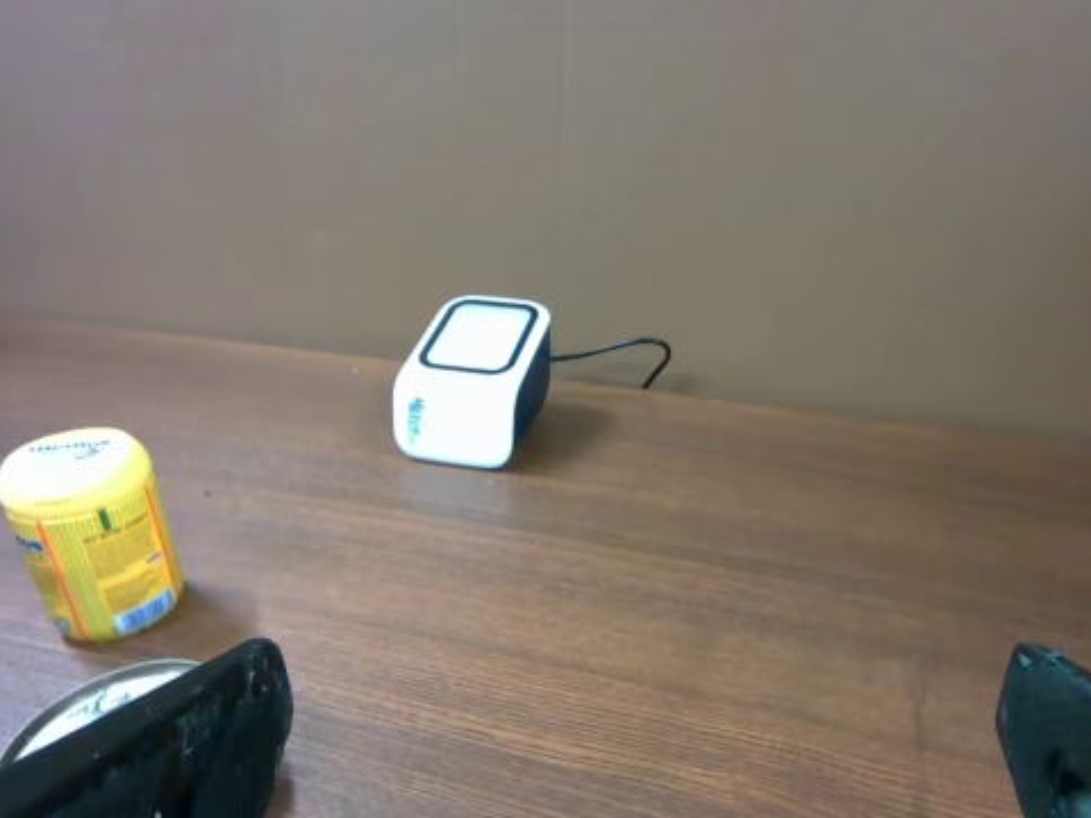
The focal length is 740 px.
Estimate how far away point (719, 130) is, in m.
0.570
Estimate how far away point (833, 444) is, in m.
0.576
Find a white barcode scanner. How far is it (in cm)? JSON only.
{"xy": [473, 382], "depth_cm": 50.6}
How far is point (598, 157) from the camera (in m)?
0.597
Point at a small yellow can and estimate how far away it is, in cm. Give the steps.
Position in the image: (73, 480)
Edge pixels: (60, 434), (126, 635)
Apparent span = √((126 − 60)² + (635 − 434)²) = 212 px
True span ≈ 10.1 cm
Depth = focal length × true span / apparent span = 740 × 10.1 / 212 = 35.3 cm
